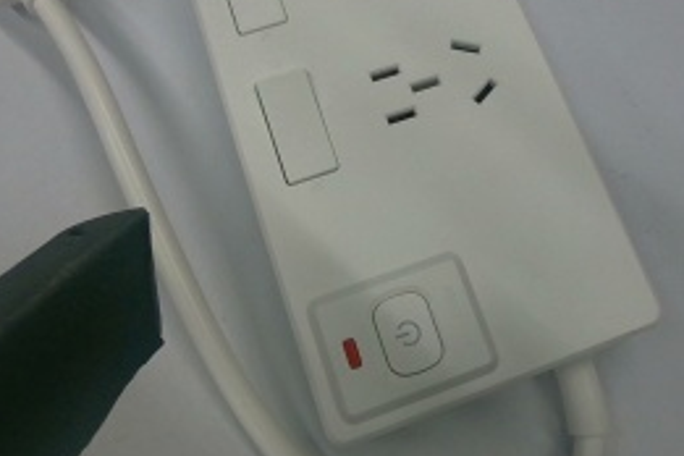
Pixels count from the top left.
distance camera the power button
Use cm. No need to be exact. roughly 13 centimeters
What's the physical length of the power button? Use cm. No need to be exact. roughly 2 centimeters
